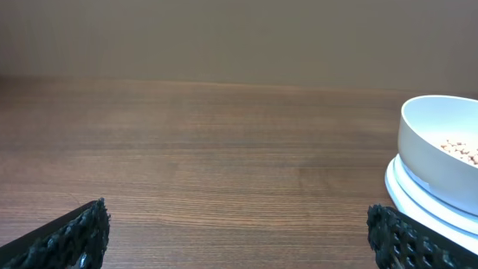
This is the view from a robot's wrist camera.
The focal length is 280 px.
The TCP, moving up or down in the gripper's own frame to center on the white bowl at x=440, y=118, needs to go 3.4 in down.
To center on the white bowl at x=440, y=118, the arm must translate right.
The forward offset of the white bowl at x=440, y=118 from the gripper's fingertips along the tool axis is 10.0 in.
